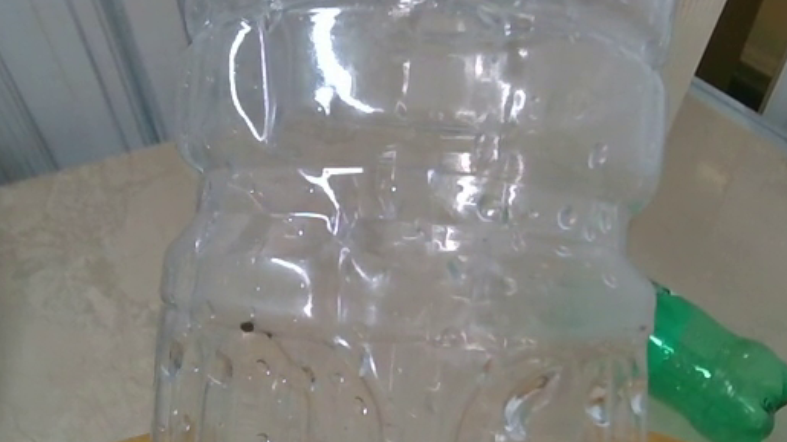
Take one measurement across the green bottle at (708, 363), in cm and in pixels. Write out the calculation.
Actual span ≈ 5.5 cm
Edge pixels: (675, 410), (731, 332)
Span in the image = √((731 − 675)² + (410 − 332)²) = 96 px
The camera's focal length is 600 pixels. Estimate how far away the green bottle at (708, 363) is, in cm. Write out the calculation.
Distance from the camera = focal length × actual span / span in the image = 600 × 5.5 / 96 = 34.4 cm
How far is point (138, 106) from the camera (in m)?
0.636
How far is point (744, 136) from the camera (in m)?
0.572
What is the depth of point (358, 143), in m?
0.066
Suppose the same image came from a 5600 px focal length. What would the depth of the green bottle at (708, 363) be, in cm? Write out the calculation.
Distance from the camera = focal length × actual span / span in the image = 5600 × 5.5 / 96 = 320.8 cm
